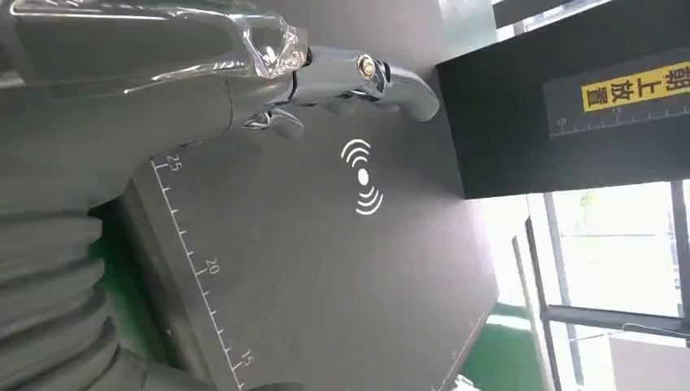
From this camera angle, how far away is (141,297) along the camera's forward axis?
138mm

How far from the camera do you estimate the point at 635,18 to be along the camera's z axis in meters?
0.235

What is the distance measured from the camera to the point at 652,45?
232 mm
